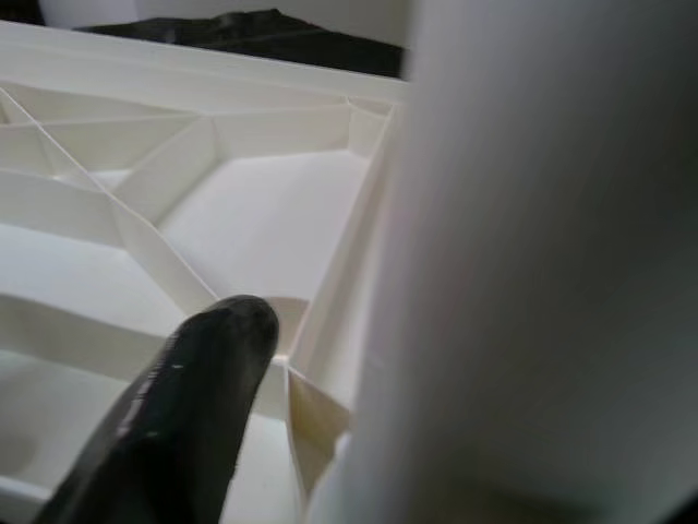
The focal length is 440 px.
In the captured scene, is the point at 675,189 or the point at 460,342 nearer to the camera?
the point at 675,189

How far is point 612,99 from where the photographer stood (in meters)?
0.047

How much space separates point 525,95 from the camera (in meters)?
0.060

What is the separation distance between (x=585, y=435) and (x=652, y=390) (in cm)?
1.3

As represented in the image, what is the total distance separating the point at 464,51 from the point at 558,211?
1.16 inches

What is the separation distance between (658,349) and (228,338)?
2.78 inches

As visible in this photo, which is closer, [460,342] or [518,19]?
[518,19]

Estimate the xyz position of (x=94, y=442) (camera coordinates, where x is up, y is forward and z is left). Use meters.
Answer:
(-0.026, 0.062, 0.036)

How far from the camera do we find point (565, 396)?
75mm

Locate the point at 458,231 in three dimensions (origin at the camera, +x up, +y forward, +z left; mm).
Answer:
(6, 95, -24)

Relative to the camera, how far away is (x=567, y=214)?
0.226 ft

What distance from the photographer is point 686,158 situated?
54 millimetres

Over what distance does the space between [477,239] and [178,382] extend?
6.0 cm

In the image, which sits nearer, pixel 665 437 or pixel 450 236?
pixel 665 437

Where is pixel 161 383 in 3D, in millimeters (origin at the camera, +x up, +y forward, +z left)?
(-18, 65, 27)

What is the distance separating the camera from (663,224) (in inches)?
2.38

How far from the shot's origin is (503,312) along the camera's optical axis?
0.079 m

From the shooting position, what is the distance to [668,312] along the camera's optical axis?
0.217 ft

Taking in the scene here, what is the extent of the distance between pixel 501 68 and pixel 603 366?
1.96 inches

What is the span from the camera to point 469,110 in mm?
70
